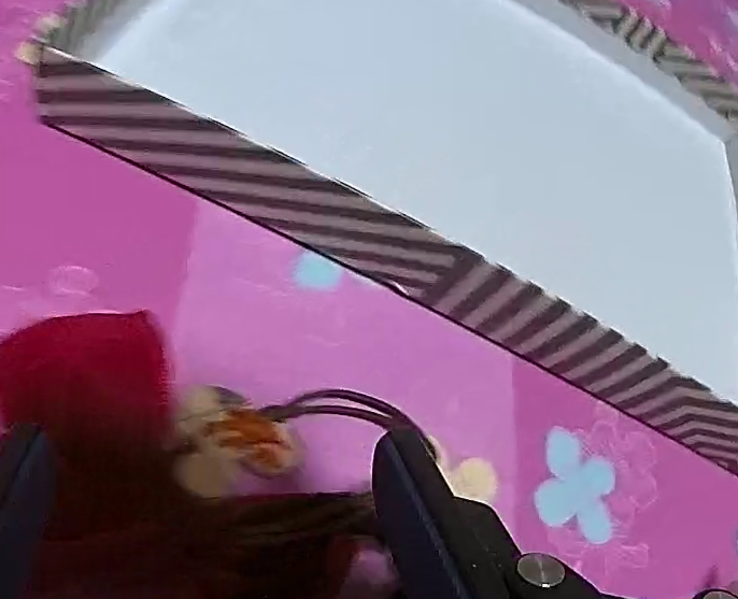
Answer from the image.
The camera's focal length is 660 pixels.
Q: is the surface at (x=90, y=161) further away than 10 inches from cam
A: Nope.
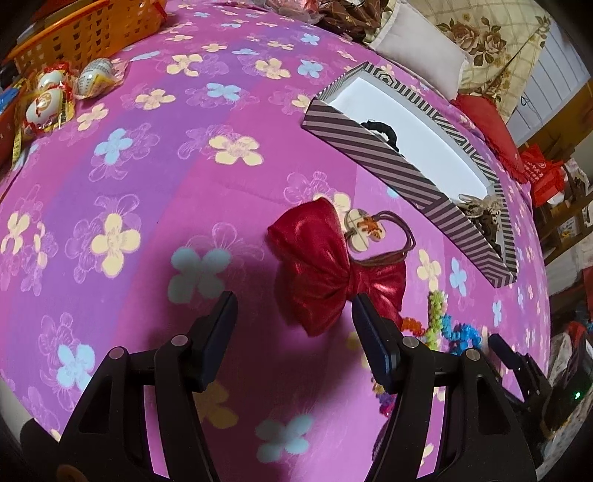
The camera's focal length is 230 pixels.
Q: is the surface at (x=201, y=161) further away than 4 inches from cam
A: Yep.
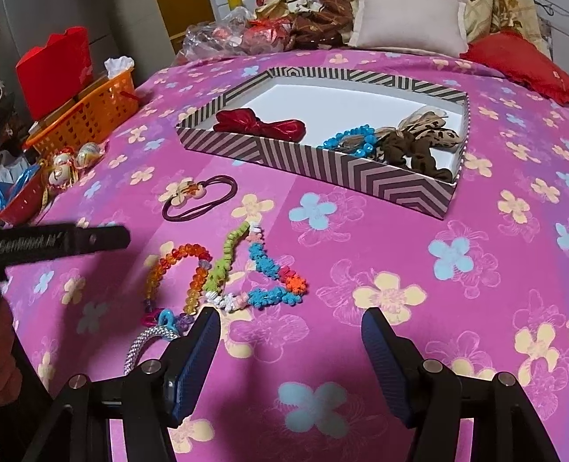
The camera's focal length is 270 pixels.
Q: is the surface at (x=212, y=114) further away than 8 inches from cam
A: Yep.
